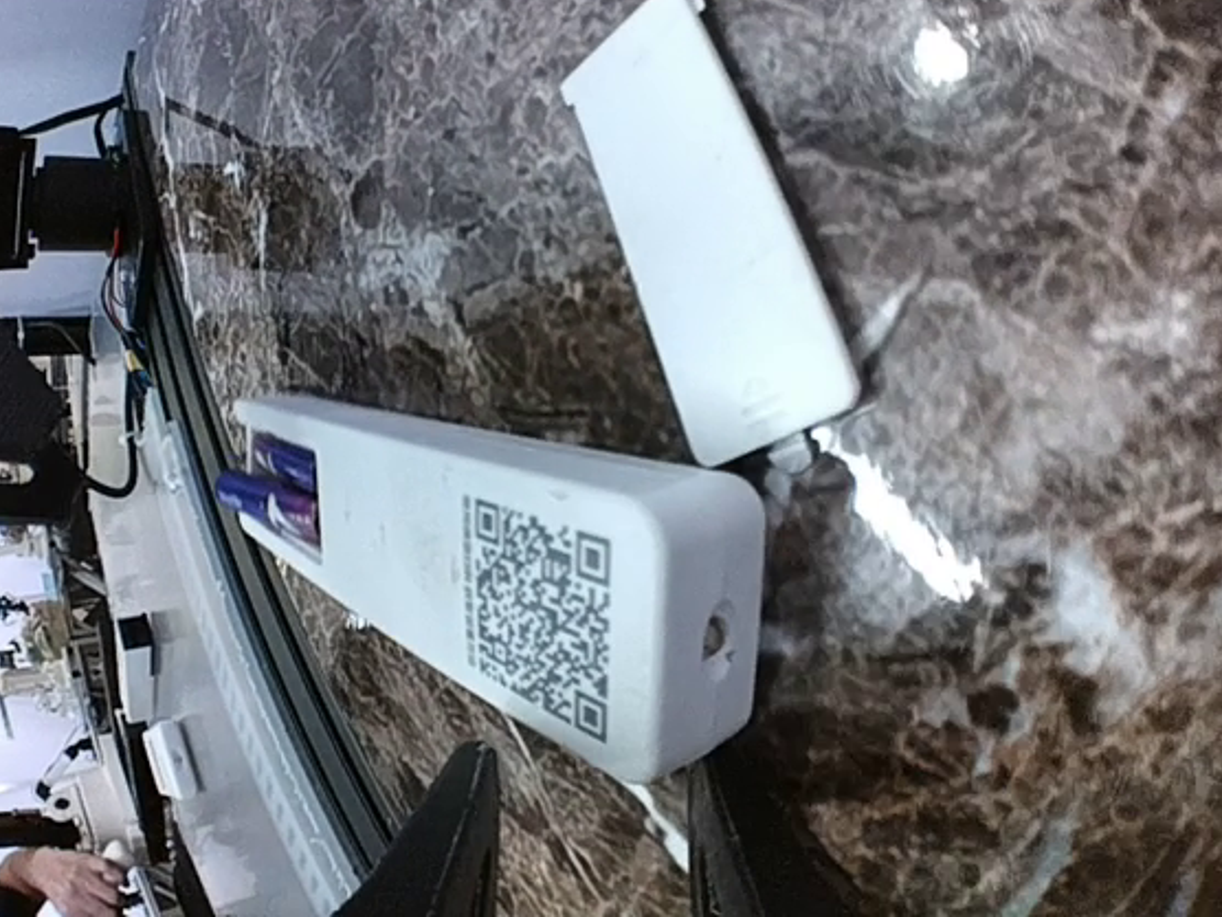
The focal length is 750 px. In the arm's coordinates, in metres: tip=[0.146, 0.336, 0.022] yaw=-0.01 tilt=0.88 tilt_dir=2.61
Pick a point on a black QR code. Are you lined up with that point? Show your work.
Black QR code: at (535, 575)
Going straight down, the gripper lands at: (661, 741)
Error right in the image ≈ -0.002 m
Error up in the image ≈ 0.030 m
Image right, in the arm's axes = (cos(yaw), sin(yaw)) = (cos(-0.01), sin(-0.01)) = (1.000, -0.010)
Image up, in the arm's axes = (-sin(yaw), cos(yaw)) = (0.010, 1.000)
Move = error right × image right + error up × image up = -0.002 × (1.000, -0.010) + 0.030 × (0.010, 1.000) = (-0.002, 0.030) m
New position = tip + move = (0.146, 0.336) + (-0.002, 0.030) = (0.144, 0.366) m
Length of the move = √((-0.002)² + 0.030²) = 0.030 m
Lined up (within 0.02 m)? 0.030 ≥ 0.02, so no
